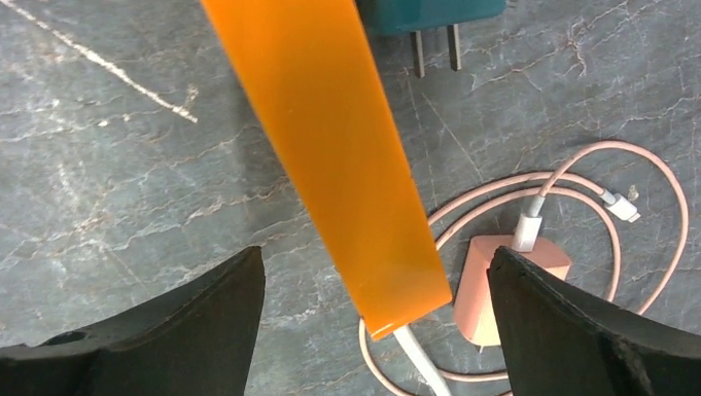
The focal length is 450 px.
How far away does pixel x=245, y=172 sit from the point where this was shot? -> ~16.4cm
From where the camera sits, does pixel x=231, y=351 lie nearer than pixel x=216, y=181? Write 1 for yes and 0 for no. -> 1
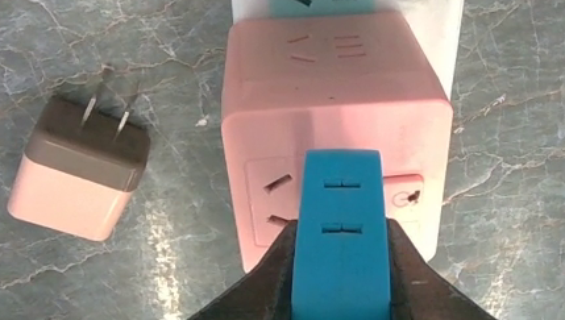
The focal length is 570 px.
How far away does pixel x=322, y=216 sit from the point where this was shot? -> ~10.7cm
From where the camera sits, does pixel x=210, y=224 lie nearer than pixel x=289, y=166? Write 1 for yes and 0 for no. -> 0
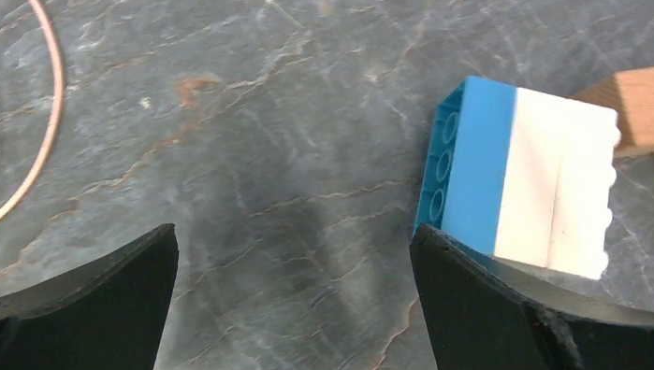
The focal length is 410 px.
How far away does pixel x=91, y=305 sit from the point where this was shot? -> ~8.3cm
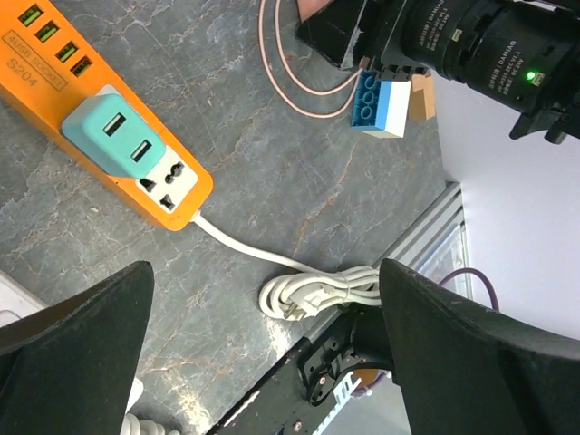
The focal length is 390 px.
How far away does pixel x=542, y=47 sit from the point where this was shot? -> ~22.7cm
